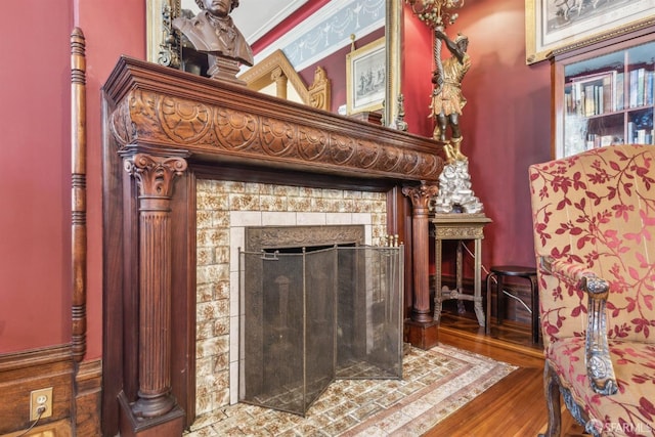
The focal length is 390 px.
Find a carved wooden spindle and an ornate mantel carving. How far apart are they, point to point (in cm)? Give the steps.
Carved wooden spindle: pixel (77, 187), depth ≈ 153.4 cm
Ornate mantel carving: pixel (256, 128), depth ≈ 155.9 cm
Gap across the image ≈ 73.9 cm
Depth gap = 155.9 - 153.4 = 2.5 cm
Total distance = √(gap across the image² + depth gap²) = √(73.9² + 2.5²) = 73.9 cm
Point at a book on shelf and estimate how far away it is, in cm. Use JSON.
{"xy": [640, 86], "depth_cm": 228.9}
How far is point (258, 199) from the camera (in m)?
1.856
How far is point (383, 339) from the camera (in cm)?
207.8
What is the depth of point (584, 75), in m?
2.456
